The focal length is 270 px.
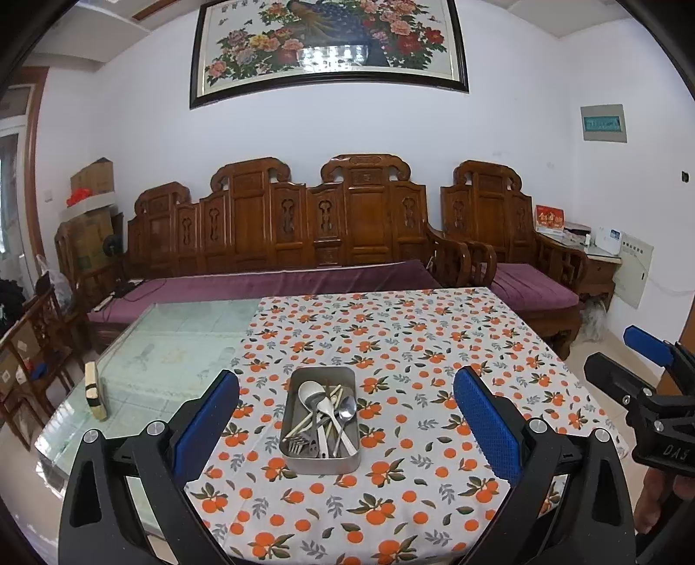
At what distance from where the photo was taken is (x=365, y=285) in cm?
129.3

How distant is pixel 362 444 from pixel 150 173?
82.07 inches

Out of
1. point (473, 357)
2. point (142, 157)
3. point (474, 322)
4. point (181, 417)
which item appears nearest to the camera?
point (181, 417)

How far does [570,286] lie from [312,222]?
1.562 metres

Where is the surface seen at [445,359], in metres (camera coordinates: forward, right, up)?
(0.592, 0.233, -0.150)

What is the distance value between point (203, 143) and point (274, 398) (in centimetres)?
166.2

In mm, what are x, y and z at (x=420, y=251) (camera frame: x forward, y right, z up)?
(1521, 431, 261)

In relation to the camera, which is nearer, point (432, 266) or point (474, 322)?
point (474, 322)

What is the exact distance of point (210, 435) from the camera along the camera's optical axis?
81mm

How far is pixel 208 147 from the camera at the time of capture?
4.461 feet

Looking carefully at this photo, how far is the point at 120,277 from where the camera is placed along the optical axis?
142.1 cm

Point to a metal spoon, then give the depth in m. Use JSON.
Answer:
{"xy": [346, 411], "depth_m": 0.450}

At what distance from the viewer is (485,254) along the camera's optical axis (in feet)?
3.315

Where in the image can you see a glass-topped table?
(174, 343)

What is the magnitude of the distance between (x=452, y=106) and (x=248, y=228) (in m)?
1.503

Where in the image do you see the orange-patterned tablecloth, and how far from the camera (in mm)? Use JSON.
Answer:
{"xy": [413, 348], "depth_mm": 640}

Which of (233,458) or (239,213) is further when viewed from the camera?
(239,213)

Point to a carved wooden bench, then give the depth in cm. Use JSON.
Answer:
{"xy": [304, 244], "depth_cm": 151.1}

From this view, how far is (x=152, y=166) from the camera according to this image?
136.7 cm

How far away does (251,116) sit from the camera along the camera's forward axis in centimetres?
129.9

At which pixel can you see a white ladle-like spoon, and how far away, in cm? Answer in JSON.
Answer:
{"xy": [311, 393], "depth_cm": 48.5}

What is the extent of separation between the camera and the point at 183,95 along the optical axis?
117.5cm

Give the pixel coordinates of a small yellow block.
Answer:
[94,391]
